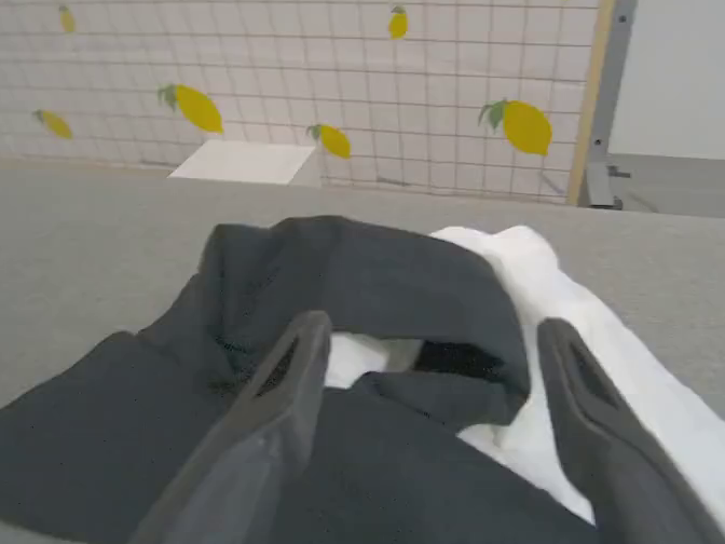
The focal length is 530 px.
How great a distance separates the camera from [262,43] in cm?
90.2

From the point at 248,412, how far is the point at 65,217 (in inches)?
16.55

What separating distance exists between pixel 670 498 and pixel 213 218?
1.292 ft

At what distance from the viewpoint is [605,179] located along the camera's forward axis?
0.958 m

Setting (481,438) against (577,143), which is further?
(577,143)

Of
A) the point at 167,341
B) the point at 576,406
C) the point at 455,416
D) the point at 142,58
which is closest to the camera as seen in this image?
the point at 576,406

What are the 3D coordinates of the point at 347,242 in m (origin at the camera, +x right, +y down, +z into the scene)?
(-0.007, -0.014, 0.247)

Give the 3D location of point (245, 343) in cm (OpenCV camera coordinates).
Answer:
(-5.4, 3.3, 25.5)

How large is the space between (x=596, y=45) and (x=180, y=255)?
0.658 meters

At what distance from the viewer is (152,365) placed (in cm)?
28.1

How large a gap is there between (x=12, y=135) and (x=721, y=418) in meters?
1.396

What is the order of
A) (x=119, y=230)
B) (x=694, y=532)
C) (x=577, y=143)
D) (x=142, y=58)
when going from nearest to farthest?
1. (x=694, y=532)
2. (x=119, y=230)
3. (x=577, y=143)
4. (x=142, y=58)

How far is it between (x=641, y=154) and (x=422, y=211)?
0.800m

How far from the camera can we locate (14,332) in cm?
33.0

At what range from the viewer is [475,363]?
0.220m

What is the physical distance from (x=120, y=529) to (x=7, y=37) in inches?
44.82

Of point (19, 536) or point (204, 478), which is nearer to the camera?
point (204, 478)

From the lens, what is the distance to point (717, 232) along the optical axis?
347 millimetres

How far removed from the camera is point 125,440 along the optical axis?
25.1 cm

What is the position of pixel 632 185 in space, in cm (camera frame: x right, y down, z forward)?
(55.1, -17.9, 104.4)

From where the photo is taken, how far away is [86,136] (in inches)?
45.42

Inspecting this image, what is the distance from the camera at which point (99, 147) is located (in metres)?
1.161

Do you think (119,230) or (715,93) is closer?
(119,230)
